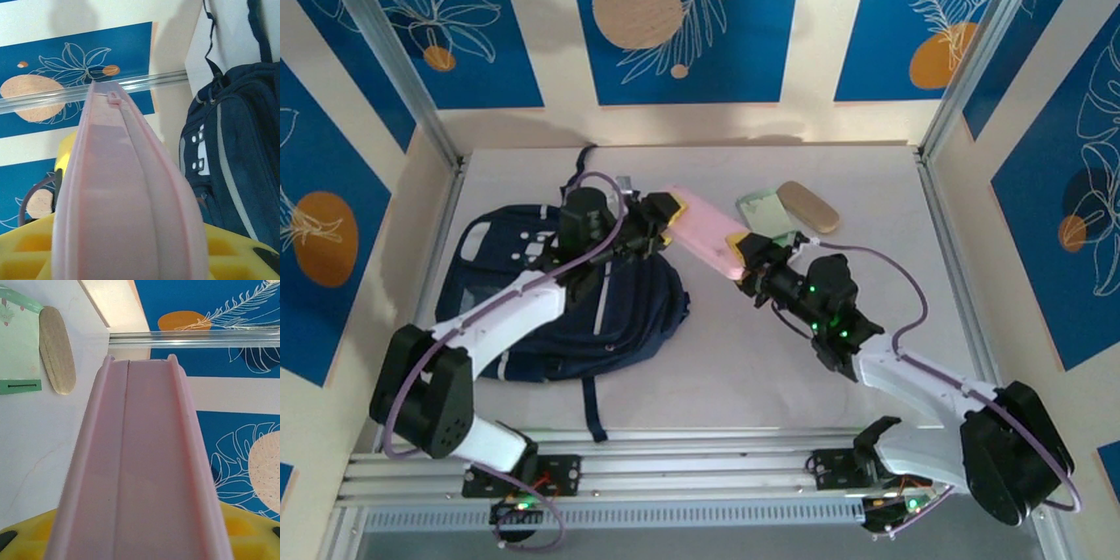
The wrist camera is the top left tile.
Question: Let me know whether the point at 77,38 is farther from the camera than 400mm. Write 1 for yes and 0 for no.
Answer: 1

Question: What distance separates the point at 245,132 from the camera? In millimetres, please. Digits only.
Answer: 298

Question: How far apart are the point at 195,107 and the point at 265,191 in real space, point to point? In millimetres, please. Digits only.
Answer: 305

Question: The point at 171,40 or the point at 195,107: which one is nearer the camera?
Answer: point at 195,107

